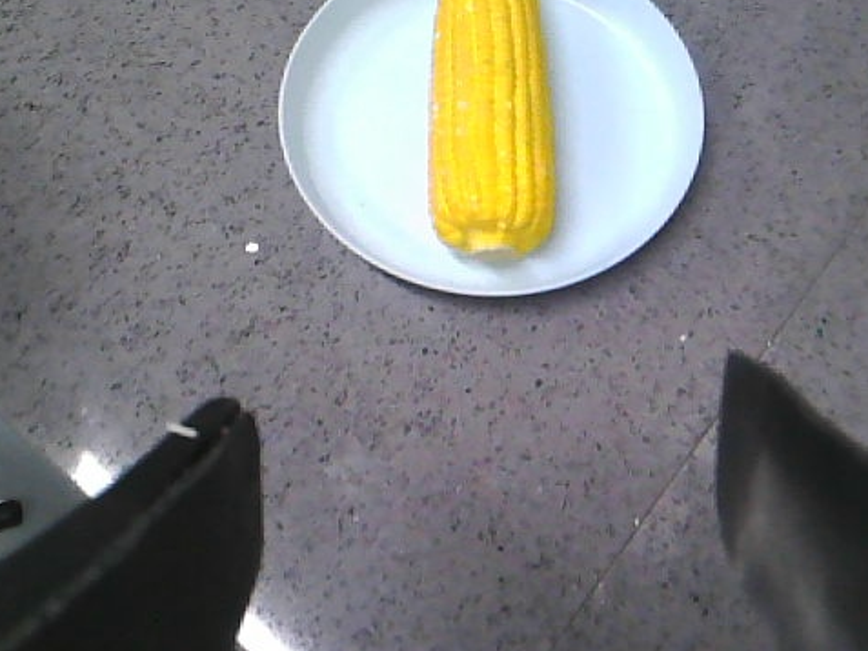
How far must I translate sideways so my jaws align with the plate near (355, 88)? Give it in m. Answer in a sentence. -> The side offset from the fingertips to the plate near (355, 88) works out to 0.061 metres left.
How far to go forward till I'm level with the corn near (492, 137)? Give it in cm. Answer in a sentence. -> Depth-wise, along the approach, the corn near (492, 137) lies in front of the fingers by 23.9 centimetres.
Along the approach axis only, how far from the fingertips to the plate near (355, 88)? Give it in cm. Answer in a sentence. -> The forward distance from the fingertips along the approach axis to the plate near (355, 88) is 30.6 centimetres.
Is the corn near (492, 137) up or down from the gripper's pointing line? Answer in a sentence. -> For pointing at the corn near (492, 137), the required vertical shift in the gripper frame is down.
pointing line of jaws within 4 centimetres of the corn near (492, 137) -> yep
